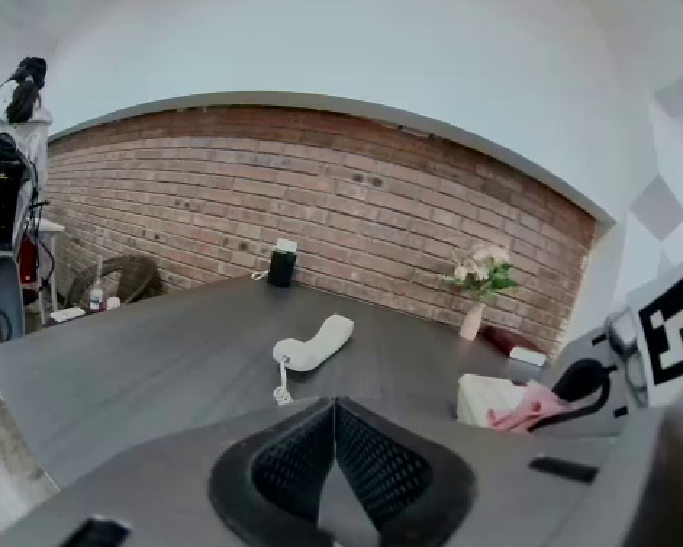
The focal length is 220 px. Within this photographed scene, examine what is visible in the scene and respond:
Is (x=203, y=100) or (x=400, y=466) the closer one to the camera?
(x=400, y=466)

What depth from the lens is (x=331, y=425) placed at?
0.302ft

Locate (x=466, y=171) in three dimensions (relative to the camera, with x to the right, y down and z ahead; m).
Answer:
(0.478, -0.394, 0.745)

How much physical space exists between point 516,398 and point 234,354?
392mm

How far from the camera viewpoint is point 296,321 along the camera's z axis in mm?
469

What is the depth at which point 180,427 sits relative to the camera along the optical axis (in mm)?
139

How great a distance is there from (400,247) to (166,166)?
3.809ft

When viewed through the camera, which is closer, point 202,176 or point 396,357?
point 396,357

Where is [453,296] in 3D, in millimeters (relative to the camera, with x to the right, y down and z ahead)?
(434, 86, 796)

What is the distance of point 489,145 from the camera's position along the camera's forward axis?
632 mm

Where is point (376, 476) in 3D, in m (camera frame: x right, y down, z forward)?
(0.015, 0.080, 0.065)

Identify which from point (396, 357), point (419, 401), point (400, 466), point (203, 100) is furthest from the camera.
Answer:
point (203, 100)

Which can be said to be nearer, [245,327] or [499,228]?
[245,327]

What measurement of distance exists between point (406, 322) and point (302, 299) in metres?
0.345

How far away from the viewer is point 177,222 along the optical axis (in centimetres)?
85.7

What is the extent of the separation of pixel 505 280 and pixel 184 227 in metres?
1.290

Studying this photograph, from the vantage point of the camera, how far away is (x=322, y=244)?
2.680 feet

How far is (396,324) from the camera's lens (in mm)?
647

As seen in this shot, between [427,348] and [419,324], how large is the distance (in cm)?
21.4

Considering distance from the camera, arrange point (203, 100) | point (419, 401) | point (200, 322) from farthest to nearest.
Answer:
1. point (203, 100)
2. point (200, 322)
3. point (419, 401)

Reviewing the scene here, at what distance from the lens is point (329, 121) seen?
765 mm

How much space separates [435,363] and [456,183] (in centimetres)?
66.8

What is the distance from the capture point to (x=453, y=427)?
0.068 meters
